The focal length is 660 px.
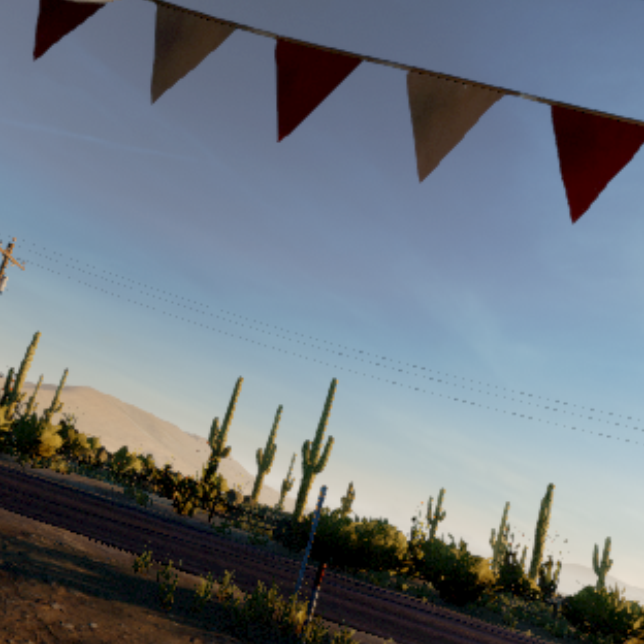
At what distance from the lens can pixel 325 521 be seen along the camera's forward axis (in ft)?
69.2

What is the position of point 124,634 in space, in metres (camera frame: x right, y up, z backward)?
(-1.81, -2.85, -5.72)

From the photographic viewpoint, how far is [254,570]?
1244cm

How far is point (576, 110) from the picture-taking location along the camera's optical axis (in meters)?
2.43

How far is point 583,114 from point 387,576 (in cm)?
1863

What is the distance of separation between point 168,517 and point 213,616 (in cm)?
1253

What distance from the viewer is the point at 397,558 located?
20.6m

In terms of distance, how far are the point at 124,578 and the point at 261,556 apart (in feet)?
26.7

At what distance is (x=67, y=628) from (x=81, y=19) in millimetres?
4872

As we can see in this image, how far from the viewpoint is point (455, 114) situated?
2425 mm

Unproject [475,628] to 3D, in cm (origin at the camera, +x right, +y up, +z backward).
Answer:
(321, -677, -1519)

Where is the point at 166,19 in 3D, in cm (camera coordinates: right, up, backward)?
(-62, 117, -252)

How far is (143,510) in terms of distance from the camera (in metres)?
18.7

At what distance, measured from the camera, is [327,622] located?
9.65m

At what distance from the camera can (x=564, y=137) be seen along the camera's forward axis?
242 cm

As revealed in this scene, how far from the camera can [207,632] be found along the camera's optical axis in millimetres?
6797
